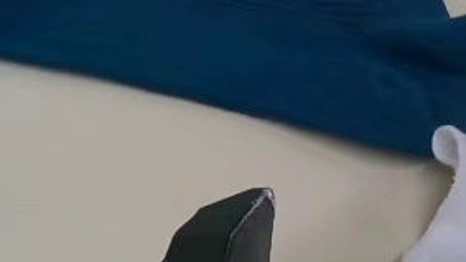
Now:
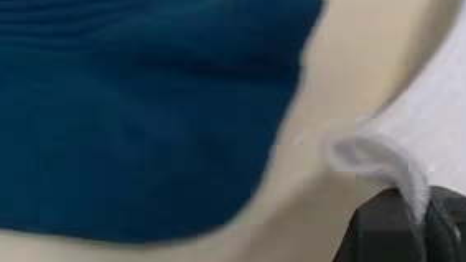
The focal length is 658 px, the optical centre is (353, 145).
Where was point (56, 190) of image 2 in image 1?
[332, 114]
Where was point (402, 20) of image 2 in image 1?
out of view
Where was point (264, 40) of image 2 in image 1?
out of view
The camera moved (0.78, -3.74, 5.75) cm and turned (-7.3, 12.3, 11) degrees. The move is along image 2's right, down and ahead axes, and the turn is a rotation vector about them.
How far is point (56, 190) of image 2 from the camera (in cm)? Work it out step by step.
Same point in image 1: (332, 114)
Lens distortion: small
Corrected for the turn = (332, 114) rotated by (7.3, -12.3, -11) degrees = (173, 46)
Shift in y = 46 − 190 = -144 px
Pixels from centre = 46 − 145 = -99 px
Depth = (focal length × move down − pixels from centre × move ahead) ÷ shift = (658 × (-3.74) − (-99) × 5.75) ÷ (-144) = (-2460.92 − (-569.25)) ÷ (-144) = -1891.67 ÷ (-144) = 13.1 cm
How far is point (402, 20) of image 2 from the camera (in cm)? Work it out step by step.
Same point in image 1: out of view, so can't triangulate
Estimated depth ≈ 18.9 cm
